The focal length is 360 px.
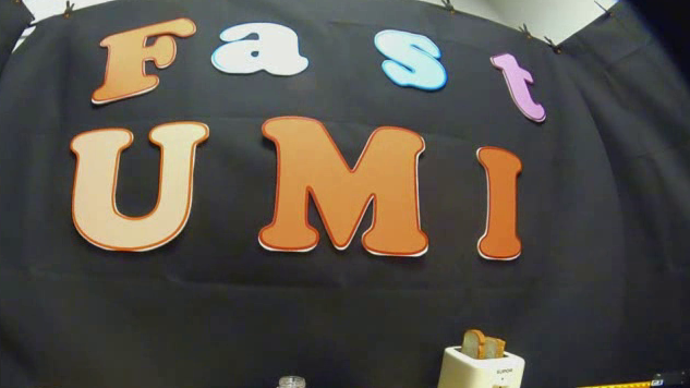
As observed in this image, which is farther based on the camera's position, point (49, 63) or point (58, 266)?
point (49, 63)

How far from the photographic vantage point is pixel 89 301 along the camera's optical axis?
1.649 feet

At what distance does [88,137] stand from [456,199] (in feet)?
2.849

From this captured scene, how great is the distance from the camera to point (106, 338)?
0.493m

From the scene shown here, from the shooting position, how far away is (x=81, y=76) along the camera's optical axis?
721 millimetres

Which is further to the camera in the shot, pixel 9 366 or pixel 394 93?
pixel 394 93

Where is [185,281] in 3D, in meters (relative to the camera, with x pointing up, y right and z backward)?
(-0.183, -0.291, -0.574)

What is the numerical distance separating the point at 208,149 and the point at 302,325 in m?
0.448

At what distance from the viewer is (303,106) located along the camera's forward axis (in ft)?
2.589

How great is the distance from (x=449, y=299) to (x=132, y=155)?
2.587 feet

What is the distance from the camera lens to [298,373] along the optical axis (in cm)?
60.5

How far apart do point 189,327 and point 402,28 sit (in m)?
1.138

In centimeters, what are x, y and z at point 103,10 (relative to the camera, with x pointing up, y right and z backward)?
(82.5, -73.5, -88.1)

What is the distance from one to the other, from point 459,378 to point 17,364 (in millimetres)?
950

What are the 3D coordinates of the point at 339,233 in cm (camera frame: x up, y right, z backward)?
(-8.7, -1.0, -68.3)

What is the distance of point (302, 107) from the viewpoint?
2.583ft

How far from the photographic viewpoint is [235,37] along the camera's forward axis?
0.876m

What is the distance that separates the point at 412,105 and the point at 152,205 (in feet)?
2.231

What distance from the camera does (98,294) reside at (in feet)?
1.682

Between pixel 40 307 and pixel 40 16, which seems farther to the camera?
pixel 40 16

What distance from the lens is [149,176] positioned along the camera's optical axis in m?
0.632
